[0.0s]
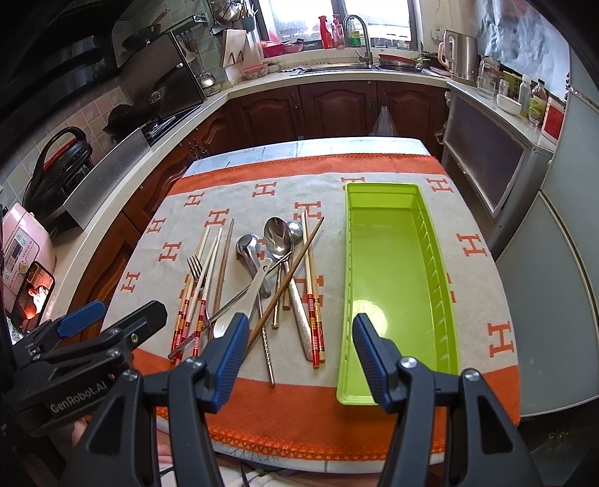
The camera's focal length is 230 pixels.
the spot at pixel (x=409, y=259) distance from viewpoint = 29.0 centimeters
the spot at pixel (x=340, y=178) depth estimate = 42.1 centimeters
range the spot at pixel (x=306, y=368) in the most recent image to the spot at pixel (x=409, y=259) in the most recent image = 19.4 centimeters
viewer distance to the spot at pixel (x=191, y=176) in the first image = 54.5 centimeters
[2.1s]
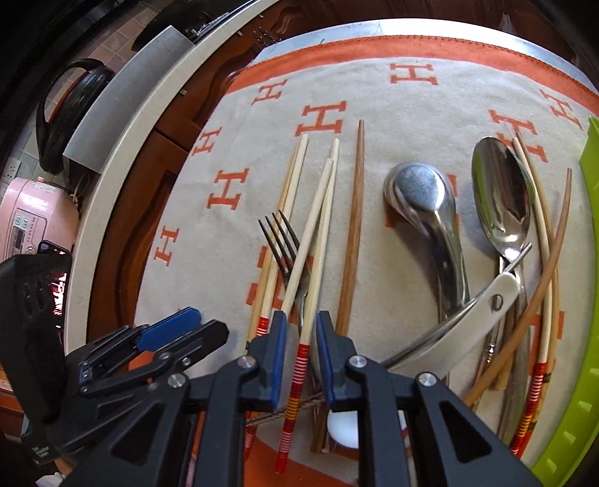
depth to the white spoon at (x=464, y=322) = 7.9 centimeters
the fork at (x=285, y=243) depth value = 15.8 centimeters
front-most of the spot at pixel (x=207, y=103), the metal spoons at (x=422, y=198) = the metal spoons at (x=422, y=198)
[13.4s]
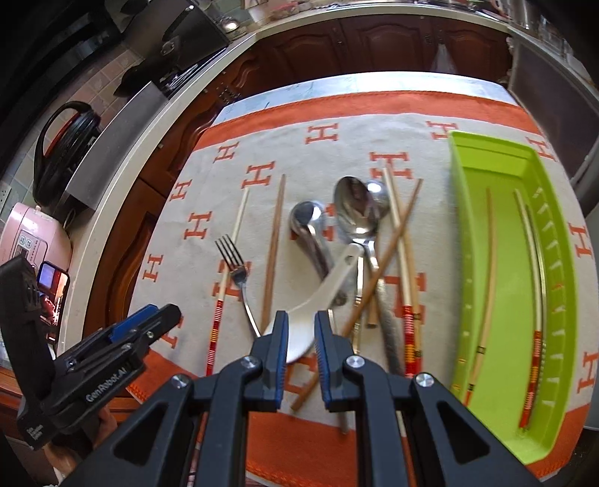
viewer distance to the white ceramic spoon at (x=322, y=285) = 19.0 centimeters
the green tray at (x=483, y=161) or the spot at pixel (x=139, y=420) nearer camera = the spot at pixel (x=139, y=420)
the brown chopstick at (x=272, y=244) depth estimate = 24.5 centimeters
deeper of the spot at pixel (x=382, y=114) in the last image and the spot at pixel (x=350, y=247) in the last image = the spot at pixel (x=382, y=114) in the last image
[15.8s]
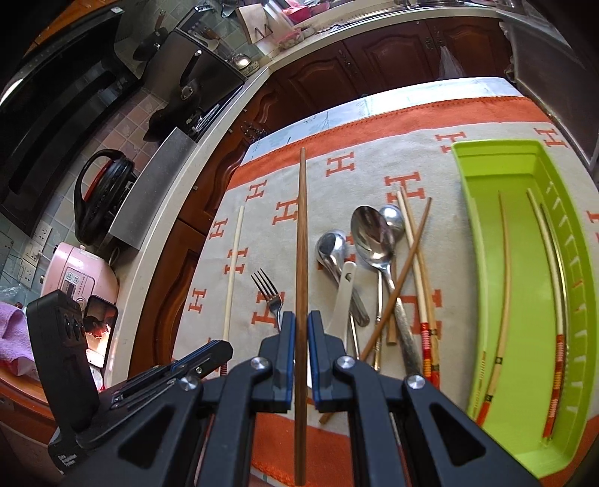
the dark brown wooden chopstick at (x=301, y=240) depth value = 14.5 centimeters
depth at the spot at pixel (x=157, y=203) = 47.2 centimeters
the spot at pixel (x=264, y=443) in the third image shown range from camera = 16.4 centimeters
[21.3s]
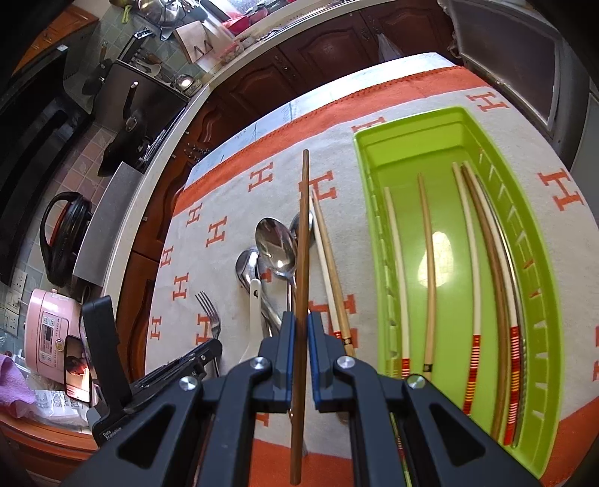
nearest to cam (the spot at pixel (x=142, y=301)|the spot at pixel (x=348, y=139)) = the spot at pixel (x=348, y=139)
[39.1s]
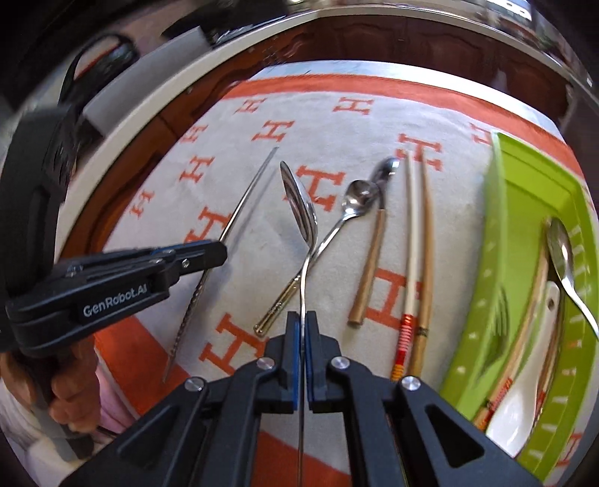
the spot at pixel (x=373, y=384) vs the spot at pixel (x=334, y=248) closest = the spot at pixel (x=373, y=384)
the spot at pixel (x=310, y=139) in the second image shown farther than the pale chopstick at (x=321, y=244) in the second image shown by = 3.3 centimeters
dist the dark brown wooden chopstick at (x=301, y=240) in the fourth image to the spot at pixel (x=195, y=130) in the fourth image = 70.9 centimeters
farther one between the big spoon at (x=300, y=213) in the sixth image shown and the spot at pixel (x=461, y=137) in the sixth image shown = the spot at pixel (x=461, y=137) in the sixth image shown
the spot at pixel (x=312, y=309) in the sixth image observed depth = 15.2 centimeters
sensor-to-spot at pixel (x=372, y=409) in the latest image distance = 5.4 centimeters
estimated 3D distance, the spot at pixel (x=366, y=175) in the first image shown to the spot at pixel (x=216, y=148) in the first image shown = 74.8 centimeters
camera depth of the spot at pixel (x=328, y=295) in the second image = 13.8 centimeters
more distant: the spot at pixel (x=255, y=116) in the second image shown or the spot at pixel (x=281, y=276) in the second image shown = the spot at pixel (x=255, y=116) in the second image shown
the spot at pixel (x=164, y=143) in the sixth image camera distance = 38.3 centimeters
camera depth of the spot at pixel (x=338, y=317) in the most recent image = 14.5 centimeters
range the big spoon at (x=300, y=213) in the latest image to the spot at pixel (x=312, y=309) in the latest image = 6.4 centimeters
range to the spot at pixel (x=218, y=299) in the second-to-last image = 27.8 centimeters
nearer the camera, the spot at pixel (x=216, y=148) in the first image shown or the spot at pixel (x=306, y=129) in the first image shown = the spot at pixel (x=216, y=148) in the first image shown
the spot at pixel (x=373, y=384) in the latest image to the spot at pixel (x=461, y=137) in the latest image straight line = 25.8 centimeters
